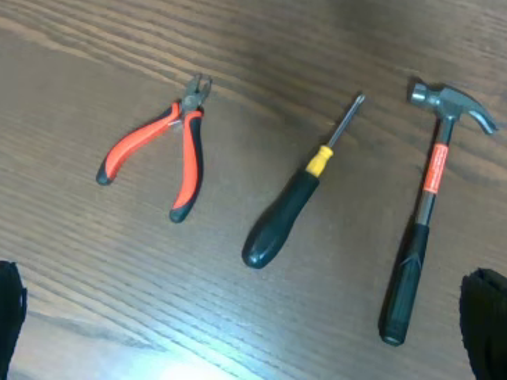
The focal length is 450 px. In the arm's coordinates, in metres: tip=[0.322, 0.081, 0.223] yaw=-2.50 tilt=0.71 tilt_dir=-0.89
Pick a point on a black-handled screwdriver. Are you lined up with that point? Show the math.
Black-handled screwdriver: pixel (270, 233)
Going straight down, the gripper lands at: (251, 261)
Offset right in the picture ≈ 0.013 m
Offset up in the picture ≈ 0.019 m
Picture right, in the arm's axes = (cos(yaw), sin(yaw)) = (cos(-2.50), sin(-2.50)) = (-0.801, -0.598)
Picture up, in the arm's axes = (-sin(yaw), cos(yaw)) = (0.598, -0.801)
Move = offset right · picture right + offset up · picture up = 0.013 · (-0.801, -0.598) + 0.019 · (0.598, -0.801) = (0.001, -0.023) m
Goal = tip + move = (0.322, 0.081) + (0.001, -0.023) = (0.323, 0.058) m
Distance to move = √(0.001² + (-0.023)²) = 0.023 m
Lined up (within 0.02 m)? 0.023 ≥ 0.02, so no
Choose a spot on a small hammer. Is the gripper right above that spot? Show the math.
Small hammer: pixel (449, 101)
Going straight down, the gripper lands at: (251, 261)
Offset right in the picture ≈ 0.146 m
Offset up in the picture ≈ 0.115 m
Picture right, in the arm's axes = (cos(yaw), sin(yaw)) = (cos(-2.50), sin(-2.50)) = (-0.801, -0.598)
Picture up, in the arm's axes = (-sin(yaw), cos(yaw)) = (0.598, -0.801)
Move = offset right · picture right + offset up · picture up = 0.146 · (-0.801, -0.598) + 0.115 · (0.598, -0.801) = (-0.048, -0.179) m
Goal = tip + move = (0.322, 0.081) + (-0.048, -0.179) = (0.274, -0.098) m
Distance to move = √((-0.048)² + (-0.179)²) = 0.185 m
Lined up (within 0.02 m)? 0.185 ≥ 0.02, so no
